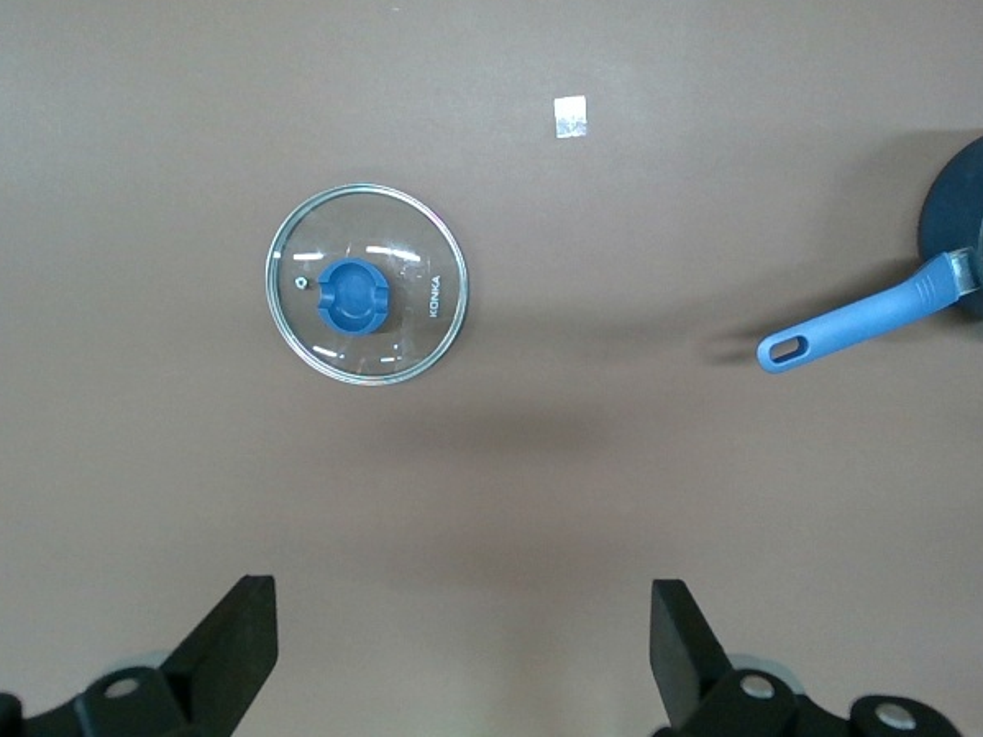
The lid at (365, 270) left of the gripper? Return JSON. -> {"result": true}
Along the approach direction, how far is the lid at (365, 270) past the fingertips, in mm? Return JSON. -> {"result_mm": 333}
